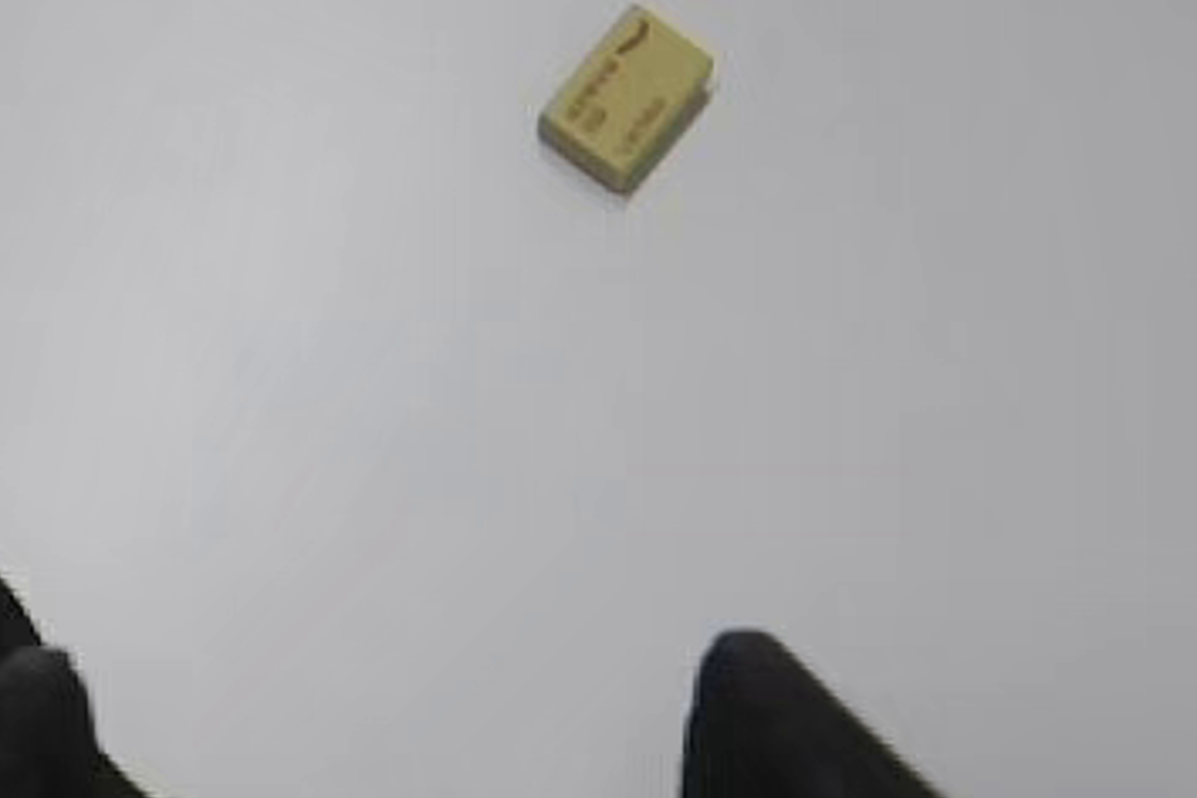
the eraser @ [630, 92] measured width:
3.4 cm.
